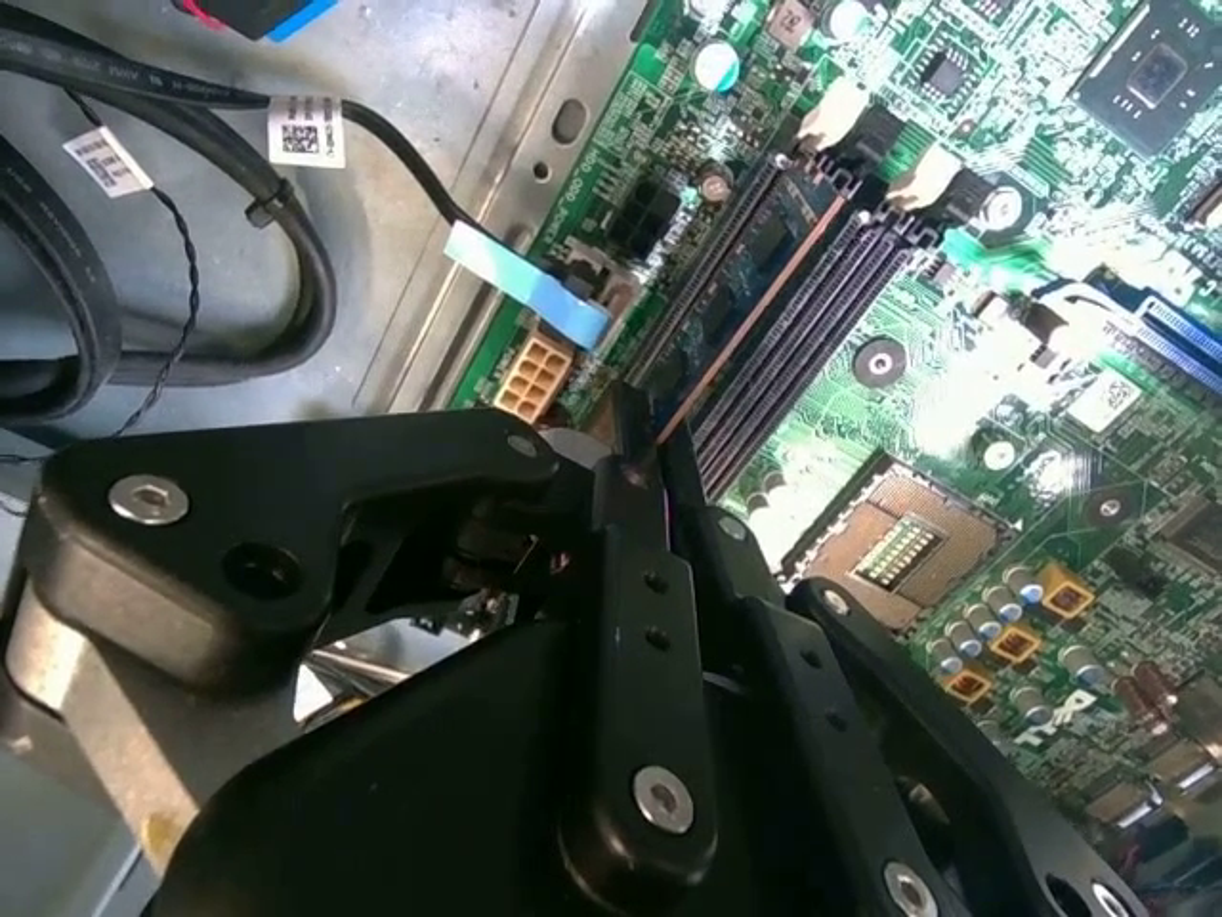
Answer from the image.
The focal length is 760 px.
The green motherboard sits 0.178 meters from the camera.
